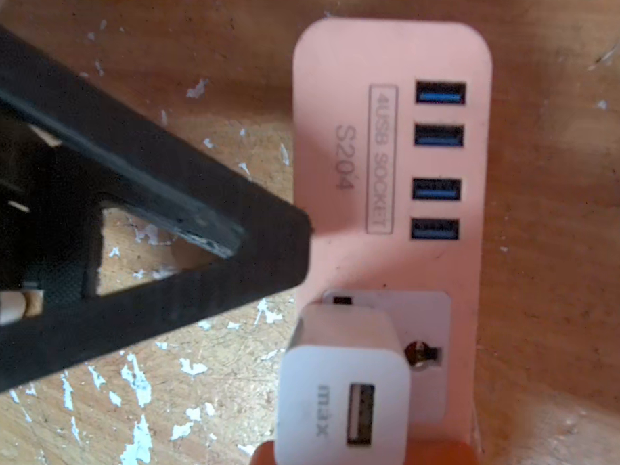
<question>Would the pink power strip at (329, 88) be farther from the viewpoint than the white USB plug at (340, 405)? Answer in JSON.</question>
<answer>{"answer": true}</answer>
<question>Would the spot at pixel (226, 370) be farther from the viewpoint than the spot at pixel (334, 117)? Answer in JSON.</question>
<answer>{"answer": true}</answer>
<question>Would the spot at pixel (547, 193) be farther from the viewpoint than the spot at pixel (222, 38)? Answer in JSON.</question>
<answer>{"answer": false}</answer>
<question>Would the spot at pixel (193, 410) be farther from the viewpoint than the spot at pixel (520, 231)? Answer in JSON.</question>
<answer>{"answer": true}</answer>
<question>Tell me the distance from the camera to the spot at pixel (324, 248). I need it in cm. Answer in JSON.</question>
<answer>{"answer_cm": 11.6}</answer>
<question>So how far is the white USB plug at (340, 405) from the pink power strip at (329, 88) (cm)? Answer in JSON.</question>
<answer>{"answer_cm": 7.0}</answer>
